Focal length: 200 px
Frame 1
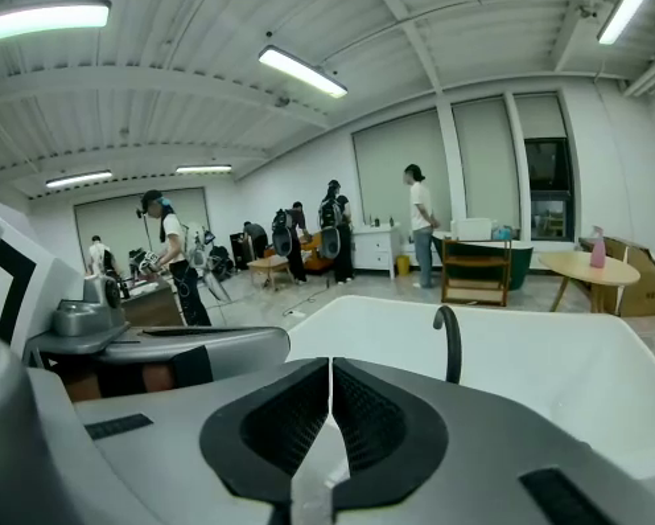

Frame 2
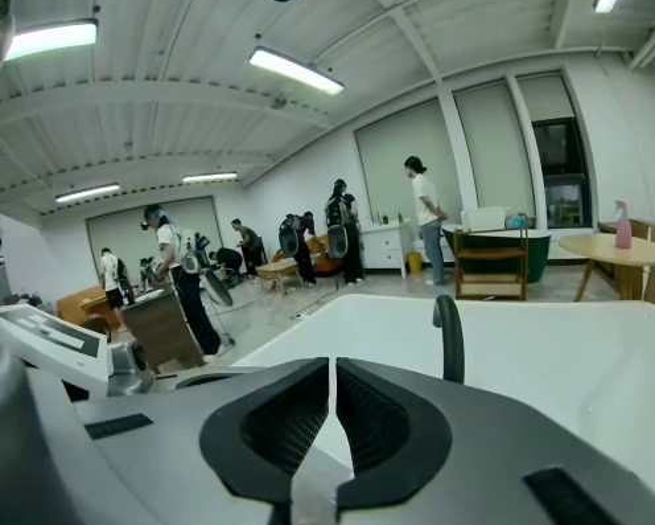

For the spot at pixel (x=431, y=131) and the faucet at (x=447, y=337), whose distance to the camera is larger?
Looks like the spot at pixel (x=431, y=131).

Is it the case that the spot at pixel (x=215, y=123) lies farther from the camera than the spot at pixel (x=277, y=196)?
No

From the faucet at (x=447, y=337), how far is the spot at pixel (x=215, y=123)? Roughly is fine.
It's about 11 ft.

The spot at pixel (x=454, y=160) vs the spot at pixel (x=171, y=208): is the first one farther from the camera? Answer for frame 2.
No

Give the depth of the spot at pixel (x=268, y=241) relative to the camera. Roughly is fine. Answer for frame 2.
About 17 ft.

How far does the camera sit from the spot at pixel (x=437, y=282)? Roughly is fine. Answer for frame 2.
Somewhere near 7 ft.

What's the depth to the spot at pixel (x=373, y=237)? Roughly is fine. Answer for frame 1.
Looks like 9 ft.

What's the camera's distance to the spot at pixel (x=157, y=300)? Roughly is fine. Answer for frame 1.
Close to 4 ft.

